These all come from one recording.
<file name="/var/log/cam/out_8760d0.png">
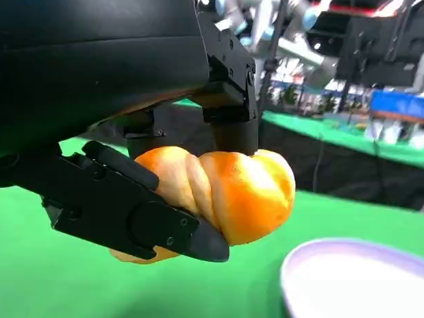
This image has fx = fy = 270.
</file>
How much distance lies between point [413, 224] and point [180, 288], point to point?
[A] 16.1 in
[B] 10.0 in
[A]
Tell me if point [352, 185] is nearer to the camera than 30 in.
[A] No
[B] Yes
[A]
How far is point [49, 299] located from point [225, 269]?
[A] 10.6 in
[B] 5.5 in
[B]
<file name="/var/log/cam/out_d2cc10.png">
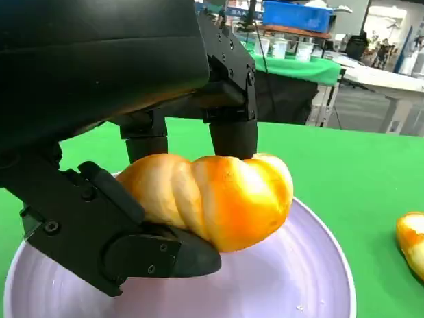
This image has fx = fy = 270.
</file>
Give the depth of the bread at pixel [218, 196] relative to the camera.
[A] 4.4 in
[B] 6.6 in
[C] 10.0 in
[A]
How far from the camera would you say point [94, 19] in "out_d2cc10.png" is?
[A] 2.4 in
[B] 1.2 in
[A]
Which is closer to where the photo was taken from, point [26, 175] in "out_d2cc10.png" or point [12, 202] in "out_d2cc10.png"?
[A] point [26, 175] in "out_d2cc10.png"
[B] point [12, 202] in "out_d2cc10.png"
[A]
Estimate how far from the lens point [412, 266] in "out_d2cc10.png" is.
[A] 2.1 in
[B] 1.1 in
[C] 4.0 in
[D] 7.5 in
[D]
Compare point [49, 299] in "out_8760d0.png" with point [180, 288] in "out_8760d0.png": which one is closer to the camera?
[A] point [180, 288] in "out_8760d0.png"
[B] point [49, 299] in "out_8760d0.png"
[B]
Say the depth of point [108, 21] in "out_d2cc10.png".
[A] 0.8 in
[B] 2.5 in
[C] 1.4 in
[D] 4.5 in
[B]
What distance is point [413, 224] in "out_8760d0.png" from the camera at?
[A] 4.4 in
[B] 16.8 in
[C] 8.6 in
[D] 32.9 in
[B]
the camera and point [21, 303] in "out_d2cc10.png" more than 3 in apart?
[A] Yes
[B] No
[A]
